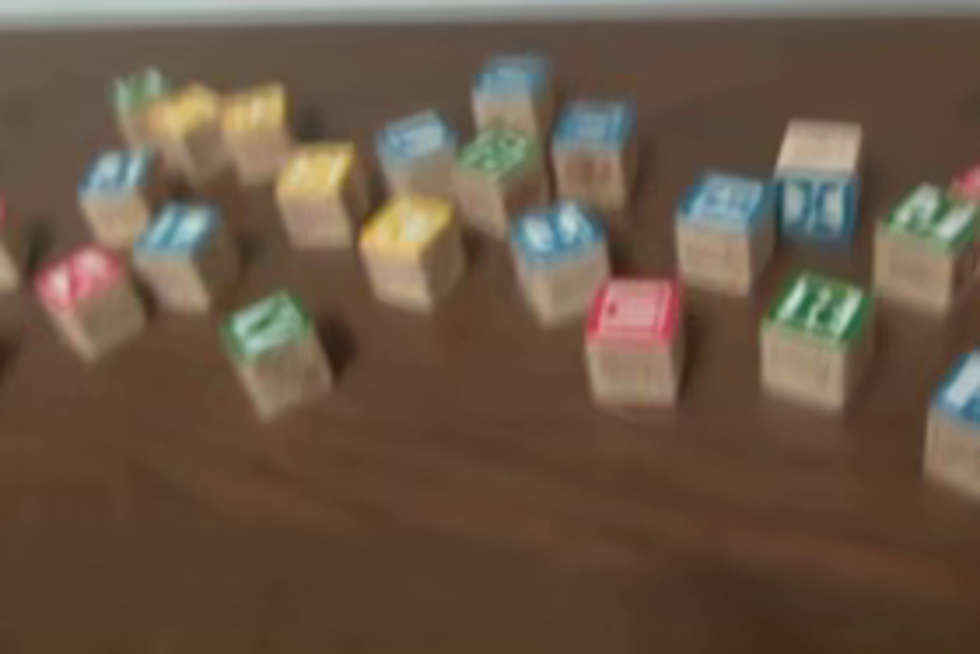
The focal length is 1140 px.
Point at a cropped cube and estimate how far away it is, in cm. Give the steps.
Pixel: (722, 222)
Edges: (724, 176), (724, 292)
Span in the image = 292 - 176 = 116 px
Actual span ≈ 4.4 cm
Distance from the camera = focal length · actual span / span in the image = 1140 · 4.4 / 116 = 43.2 cm
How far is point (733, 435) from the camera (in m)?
0.39
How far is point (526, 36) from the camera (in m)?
0.62
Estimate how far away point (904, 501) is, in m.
0.35
